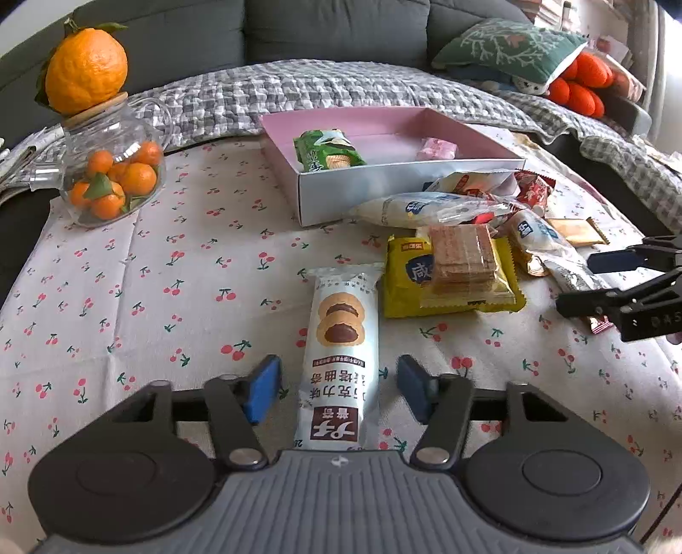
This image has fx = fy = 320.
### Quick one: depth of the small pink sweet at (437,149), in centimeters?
Roughly 30.3 cm from the viewpoint.

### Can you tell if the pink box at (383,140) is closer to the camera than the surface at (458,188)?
No.

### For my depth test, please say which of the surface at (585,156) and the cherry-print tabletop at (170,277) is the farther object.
That would be the surface at (585,156).

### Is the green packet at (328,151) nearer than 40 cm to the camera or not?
Yes.

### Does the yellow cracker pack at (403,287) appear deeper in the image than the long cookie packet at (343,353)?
Yes.

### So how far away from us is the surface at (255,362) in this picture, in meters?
The camera is 0.162 m from the surface at (255,362).

